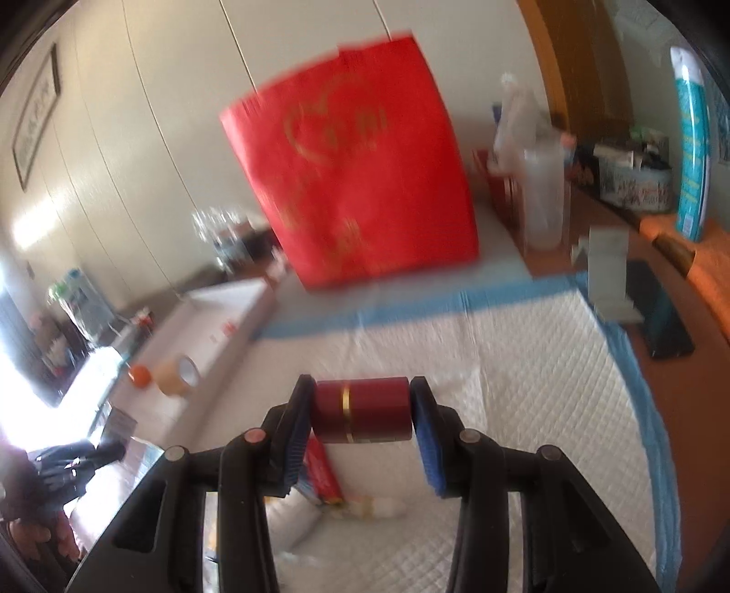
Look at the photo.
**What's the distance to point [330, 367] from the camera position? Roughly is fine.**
0.30 metres.

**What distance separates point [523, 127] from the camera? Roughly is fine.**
0.33 metres.

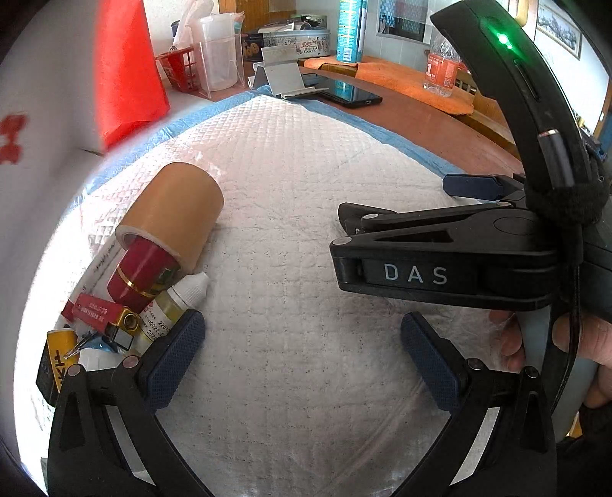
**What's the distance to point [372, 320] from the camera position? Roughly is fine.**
0.11 metres.

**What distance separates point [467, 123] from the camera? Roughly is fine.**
0.28 metres.

